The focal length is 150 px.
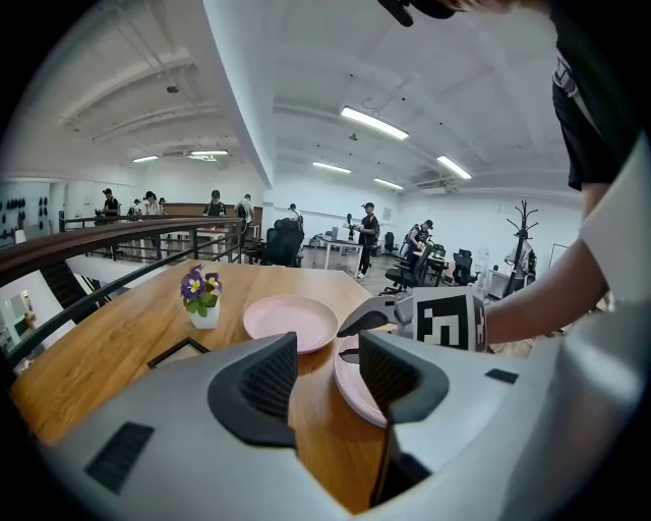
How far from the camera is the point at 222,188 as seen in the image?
427.2 centimetres

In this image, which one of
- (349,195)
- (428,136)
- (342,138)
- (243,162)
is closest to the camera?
(428,136)

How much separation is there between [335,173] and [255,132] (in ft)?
12.84

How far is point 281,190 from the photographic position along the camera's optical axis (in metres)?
4.95

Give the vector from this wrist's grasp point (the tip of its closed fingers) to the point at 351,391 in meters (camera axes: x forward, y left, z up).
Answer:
(0.099, -0.035, -0.168)

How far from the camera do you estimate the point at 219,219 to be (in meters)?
1.34

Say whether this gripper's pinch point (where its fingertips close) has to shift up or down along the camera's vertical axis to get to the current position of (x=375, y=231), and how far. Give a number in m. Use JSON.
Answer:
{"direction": "up", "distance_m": 0.628}

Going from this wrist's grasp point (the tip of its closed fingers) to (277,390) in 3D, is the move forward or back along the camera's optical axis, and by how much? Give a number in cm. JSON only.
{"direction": "back", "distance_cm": 3.8}

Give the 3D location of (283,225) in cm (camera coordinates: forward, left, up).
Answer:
(199.2, 56.9, 46.1)

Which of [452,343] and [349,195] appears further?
[349,195]

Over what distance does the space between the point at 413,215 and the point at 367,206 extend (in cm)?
373.9

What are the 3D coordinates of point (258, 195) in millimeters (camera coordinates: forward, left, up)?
(4764, 2273, 2176)

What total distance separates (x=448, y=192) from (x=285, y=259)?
223.59 inches

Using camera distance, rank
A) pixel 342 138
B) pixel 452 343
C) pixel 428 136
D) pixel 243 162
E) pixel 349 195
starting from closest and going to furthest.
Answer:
pixel 452 343
pixel 428 136
pixel 342 138
pixel 243 162
pixel 349 195

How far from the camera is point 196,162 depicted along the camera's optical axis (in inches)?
144.89

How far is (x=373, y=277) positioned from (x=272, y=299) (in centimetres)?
330.3

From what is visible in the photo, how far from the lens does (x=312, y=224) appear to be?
5424mm

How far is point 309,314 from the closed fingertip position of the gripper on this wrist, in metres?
0.35

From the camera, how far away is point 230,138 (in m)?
3.19

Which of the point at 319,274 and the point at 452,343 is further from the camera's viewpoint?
the point at 319,274

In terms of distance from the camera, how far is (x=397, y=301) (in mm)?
180

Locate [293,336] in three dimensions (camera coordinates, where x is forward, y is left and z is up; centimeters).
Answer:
(9.6, 2.2, -5.2)

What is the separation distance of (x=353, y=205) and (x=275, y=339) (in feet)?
19.66

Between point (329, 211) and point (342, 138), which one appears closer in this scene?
point (342, 138)

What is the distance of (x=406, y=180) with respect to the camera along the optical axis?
522.7 centimetres

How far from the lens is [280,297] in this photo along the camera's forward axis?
1.542 feet

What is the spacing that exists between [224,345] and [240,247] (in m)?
2.18
